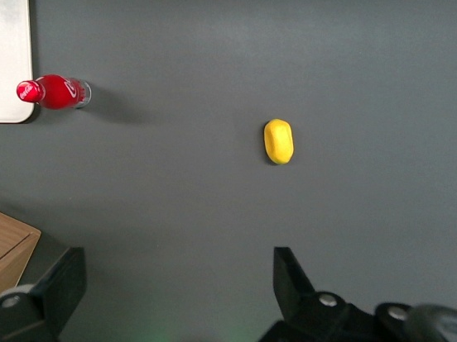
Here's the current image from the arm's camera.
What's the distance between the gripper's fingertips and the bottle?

Estimated at 358mm.

